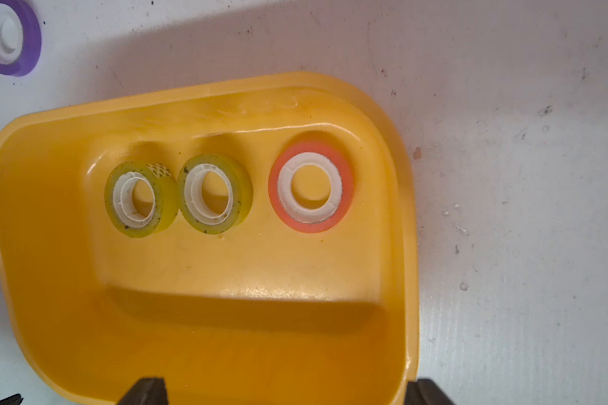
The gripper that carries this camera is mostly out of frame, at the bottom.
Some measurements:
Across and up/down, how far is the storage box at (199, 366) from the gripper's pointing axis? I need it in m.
left 0.064 / down 0.101
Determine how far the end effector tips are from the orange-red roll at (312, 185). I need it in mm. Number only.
136
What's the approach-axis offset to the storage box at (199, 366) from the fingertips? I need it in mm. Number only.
94
